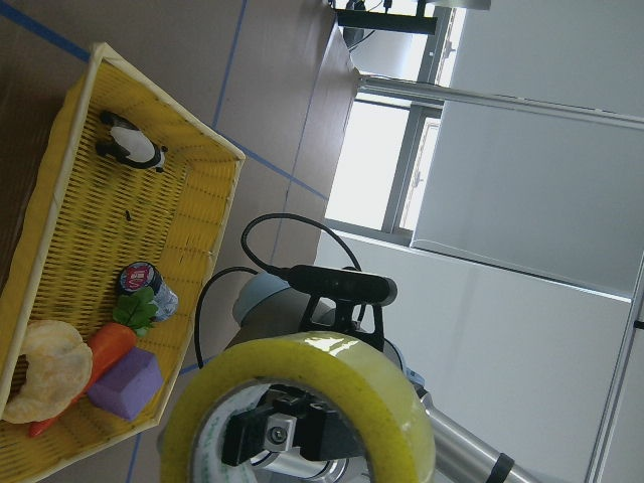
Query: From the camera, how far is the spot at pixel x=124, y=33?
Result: Depth: 49.0 centimeters.
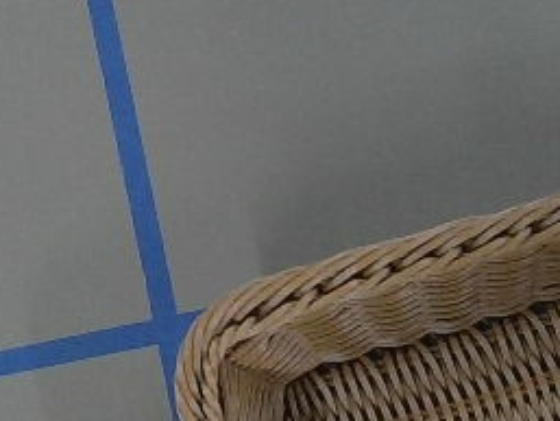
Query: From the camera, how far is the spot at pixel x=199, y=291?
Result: Depth: 39.7 centimeters.
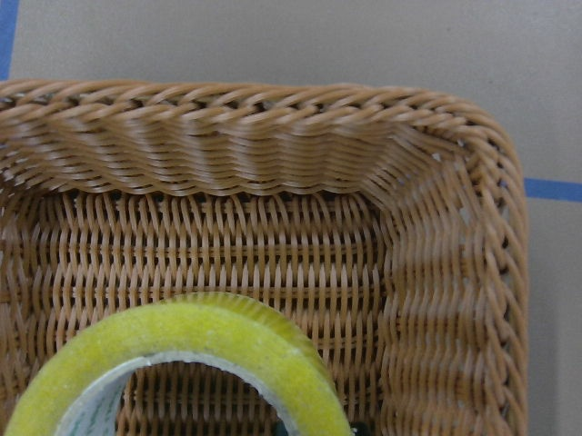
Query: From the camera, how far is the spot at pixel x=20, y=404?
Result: Depth: 13.9 centimeters.
